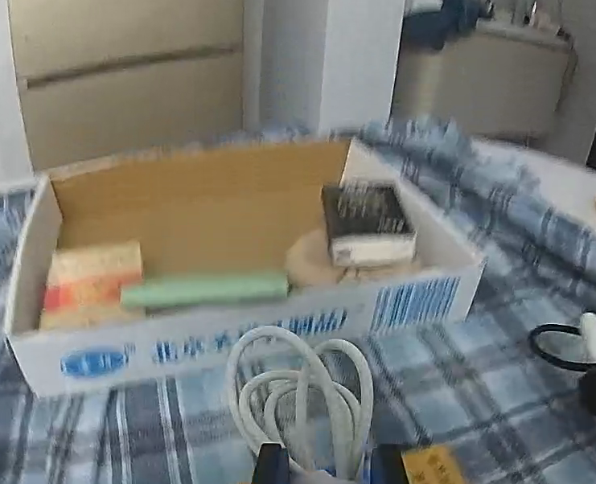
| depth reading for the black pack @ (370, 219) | 285 mm |
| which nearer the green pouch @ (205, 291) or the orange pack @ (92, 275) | The green pouch |
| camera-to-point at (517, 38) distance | 1463 mm |
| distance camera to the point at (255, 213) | 364 mm |
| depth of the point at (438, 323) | 266 mm |
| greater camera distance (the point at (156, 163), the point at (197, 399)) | The point at (156, 163) |
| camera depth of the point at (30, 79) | 932 mm |
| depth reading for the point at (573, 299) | 285 mm |
